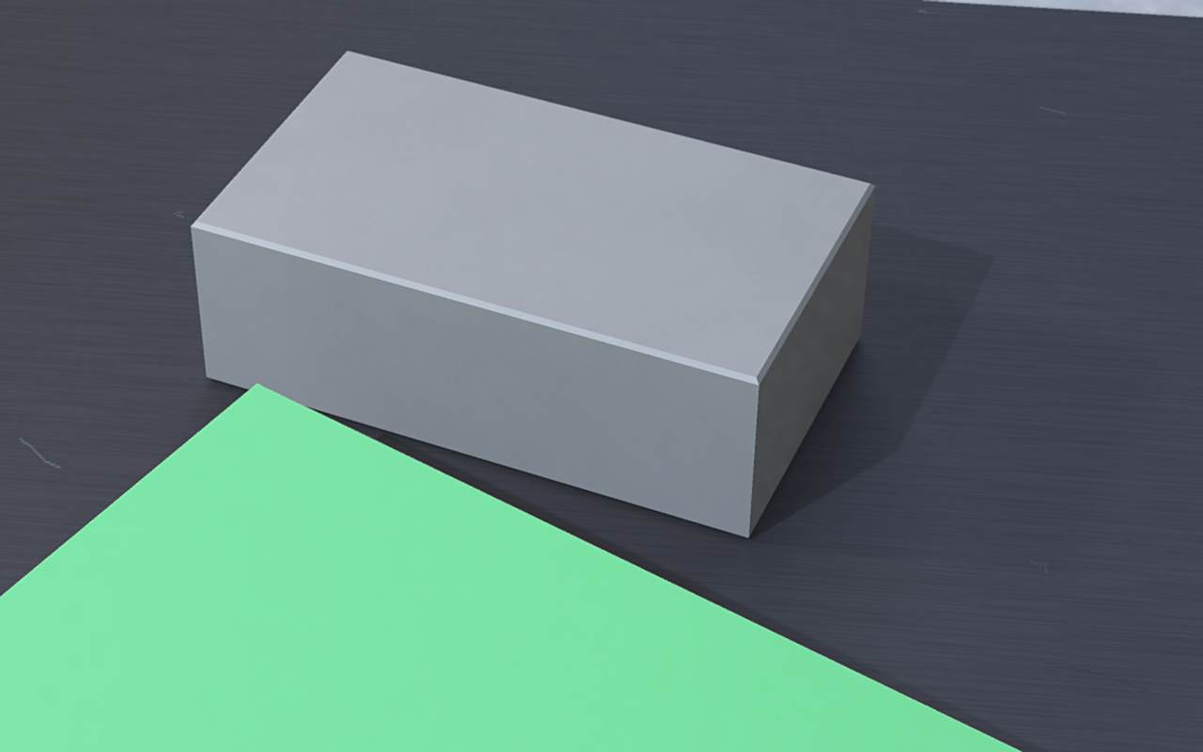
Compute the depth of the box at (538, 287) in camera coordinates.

Estimated at 46.0 centimeters.

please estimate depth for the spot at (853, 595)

I'd estimate 45.6 centimeters.

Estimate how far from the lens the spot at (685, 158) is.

I'd say 48.9 centimeters.

